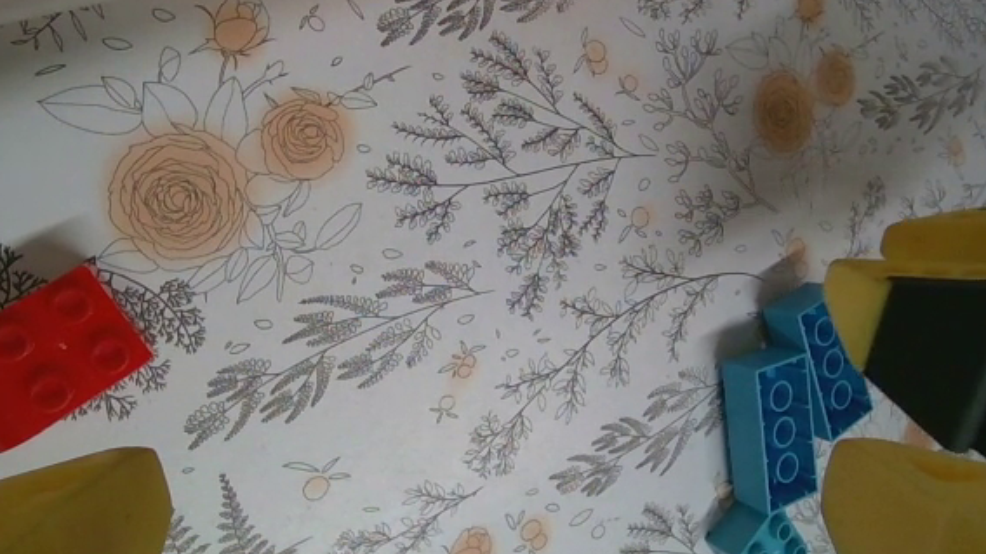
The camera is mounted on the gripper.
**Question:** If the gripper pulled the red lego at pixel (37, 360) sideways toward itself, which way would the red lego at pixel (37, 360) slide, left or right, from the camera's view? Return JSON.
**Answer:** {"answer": "right"}

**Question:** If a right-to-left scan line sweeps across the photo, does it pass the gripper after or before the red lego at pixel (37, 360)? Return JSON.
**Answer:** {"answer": "before"}

